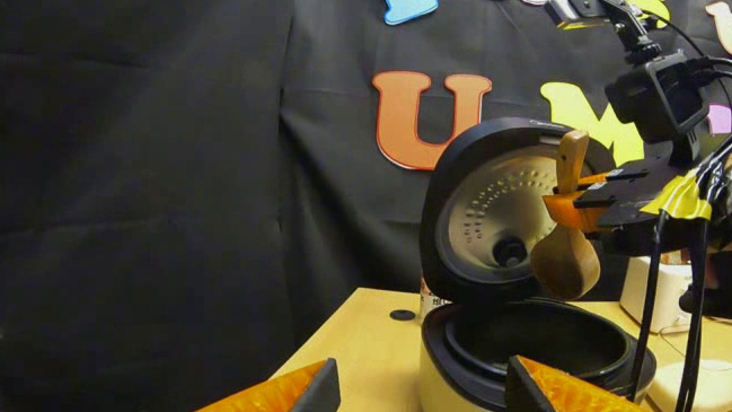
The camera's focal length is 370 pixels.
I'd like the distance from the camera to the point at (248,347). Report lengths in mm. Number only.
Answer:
859
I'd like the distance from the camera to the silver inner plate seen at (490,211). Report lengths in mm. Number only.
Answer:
351
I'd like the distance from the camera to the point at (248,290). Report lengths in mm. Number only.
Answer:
867
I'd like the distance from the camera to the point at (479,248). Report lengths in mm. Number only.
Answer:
380
